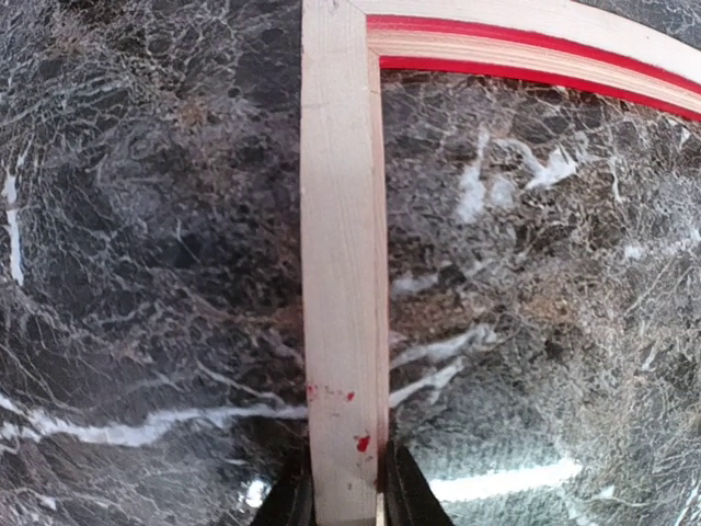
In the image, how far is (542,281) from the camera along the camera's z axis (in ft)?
0.322

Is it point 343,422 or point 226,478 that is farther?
point 226,478

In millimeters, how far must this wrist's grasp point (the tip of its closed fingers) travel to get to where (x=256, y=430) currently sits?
28

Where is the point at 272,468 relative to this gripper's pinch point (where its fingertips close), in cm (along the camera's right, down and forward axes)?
(-2.3, 0.6, 0.6)

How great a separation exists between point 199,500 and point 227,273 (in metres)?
0.075

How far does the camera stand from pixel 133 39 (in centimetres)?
9.3

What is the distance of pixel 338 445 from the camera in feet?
0.252

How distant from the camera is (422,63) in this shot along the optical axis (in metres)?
0.092

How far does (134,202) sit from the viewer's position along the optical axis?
0.095 meters

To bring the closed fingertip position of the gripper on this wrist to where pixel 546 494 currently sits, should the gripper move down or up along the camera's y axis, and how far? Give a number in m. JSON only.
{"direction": "down", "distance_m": 0.027}

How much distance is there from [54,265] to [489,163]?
0.135 m

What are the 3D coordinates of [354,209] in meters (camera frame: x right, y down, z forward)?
(0.003, -0.011, 0.075)

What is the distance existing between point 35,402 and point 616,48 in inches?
8.64

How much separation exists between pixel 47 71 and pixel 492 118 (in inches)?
5.90

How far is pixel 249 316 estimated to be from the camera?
97 mm

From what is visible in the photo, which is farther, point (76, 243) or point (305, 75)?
point (76, 243)

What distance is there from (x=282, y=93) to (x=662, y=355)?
0.514ft

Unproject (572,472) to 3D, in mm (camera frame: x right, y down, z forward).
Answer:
(81, 73, 101)

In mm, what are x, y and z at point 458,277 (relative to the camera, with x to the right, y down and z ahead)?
(32, 4, 98)

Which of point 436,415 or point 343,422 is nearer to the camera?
point 343,422

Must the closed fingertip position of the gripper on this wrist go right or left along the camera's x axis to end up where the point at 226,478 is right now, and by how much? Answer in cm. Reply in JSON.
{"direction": "left", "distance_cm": 3.7}

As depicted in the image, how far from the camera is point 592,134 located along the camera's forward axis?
97 millimetres

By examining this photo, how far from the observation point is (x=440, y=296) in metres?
0.098

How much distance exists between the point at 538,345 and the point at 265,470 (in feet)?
0.291

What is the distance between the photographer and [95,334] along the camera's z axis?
0.315 feet
